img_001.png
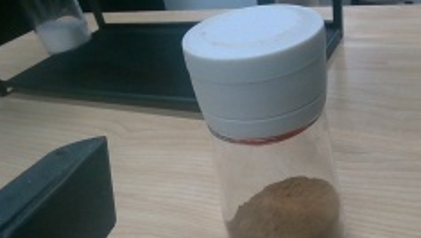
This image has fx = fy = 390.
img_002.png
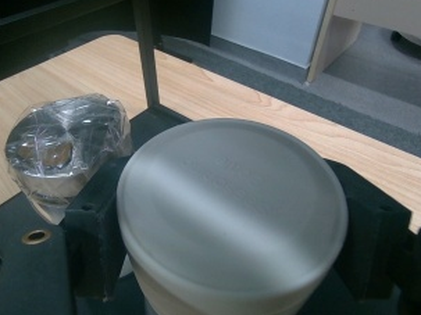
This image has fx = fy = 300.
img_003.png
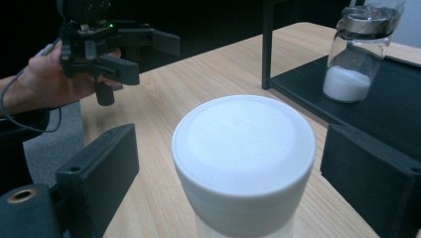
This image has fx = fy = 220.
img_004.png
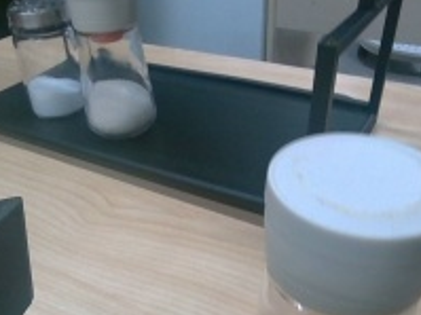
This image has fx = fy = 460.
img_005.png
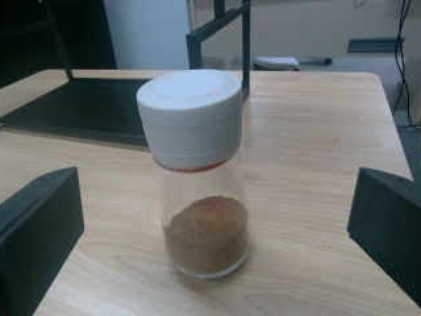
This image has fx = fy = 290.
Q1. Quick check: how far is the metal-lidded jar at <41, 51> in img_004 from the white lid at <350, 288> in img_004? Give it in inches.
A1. 16.8 inches

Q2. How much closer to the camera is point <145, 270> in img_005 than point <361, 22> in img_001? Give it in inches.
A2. 11.3 inches

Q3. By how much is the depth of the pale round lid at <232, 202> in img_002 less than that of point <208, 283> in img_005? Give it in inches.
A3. 4.9 inches

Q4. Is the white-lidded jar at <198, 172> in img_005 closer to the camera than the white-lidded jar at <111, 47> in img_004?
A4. Yep

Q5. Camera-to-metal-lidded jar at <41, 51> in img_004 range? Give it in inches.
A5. 18.4 inches

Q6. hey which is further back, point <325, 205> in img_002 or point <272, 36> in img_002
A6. Point <272, 36> in img_002

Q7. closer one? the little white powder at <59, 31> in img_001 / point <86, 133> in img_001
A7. Point <86, 133> in img_001

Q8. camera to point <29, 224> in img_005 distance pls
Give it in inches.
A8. 2.4 inches

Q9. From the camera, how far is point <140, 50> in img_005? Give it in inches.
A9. 77.8 inches

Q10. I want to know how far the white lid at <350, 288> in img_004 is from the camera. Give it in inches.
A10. 4.9 inches

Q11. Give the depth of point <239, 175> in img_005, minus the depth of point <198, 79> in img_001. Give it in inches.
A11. 1.1 inches

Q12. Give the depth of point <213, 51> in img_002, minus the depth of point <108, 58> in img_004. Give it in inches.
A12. 58.2 inches

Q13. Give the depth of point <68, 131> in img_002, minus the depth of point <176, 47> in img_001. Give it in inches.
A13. -14.8 inches

